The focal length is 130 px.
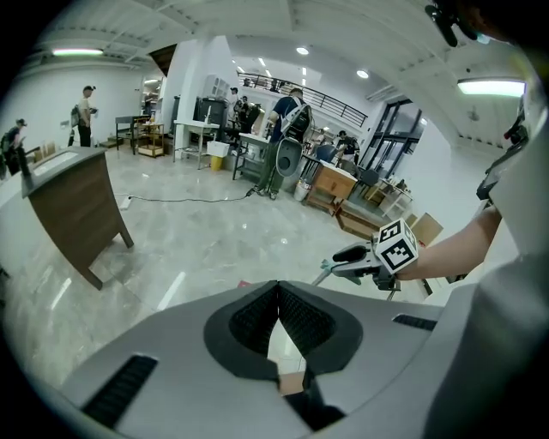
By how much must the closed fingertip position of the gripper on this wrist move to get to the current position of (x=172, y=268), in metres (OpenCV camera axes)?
(-0.730, 0.306, 0.634)

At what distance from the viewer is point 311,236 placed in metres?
1.559

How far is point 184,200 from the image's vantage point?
52.00 inches

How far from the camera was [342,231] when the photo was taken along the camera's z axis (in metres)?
1.909

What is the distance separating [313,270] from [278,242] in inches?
17.31

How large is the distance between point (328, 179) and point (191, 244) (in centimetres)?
194.6

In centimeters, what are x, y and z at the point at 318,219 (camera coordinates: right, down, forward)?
(66.7, 2.8, 193.3)

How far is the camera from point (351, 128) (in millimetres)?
5214

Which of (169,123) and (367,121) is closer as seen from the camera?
(169,123)

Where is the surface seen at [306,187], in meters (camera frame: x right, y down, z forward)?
(0.522, -0.512, 2.089)

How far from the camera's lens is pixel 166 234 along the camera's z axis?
92.4 cm

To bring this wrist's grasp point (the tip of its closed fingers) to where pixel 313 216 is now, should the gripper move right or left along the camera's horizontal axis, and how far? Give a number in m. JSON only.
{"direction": "right", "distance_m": 0.585}

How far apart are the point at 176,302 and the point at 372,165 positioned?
694.2cm

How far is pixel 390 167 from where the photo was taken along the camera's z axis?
11.841ft

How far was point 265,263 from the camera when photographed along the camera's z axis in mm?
1056

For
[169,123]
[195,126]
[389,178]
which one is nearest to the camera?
[195,126]

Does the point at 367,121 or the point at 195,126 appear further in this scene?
the point at 367,121

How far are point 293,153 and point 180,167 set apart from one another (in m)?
1.922

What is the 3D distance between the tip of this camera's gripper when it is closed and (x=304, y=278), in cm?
107.9

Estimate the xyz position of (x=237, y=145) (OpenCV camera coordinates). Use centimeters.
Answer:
(-82.8, -159.3, 256.1)

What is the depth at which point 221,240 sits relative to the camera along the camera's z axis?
43.06 inches

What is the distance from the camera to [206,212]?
129.8 centimetres

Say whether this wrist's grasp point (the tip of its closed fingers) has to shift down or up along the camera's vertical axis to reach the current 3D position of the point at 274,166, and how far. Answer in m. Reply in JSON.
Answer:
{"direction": "up", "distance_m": 0.760}

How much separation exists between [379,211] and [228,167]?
391.3 cm

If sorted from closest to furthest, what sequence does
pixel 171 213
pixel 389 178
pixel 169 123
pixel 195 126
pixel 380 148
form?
pixel 171 213 → pixel 195 126 → pixel 169 123 → pixel 389 178 → pixel 380 148

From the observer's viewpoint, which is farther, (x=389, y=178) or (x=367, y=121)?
(x=367, y=121)

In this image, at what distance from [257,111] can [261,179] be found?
171.1 cm
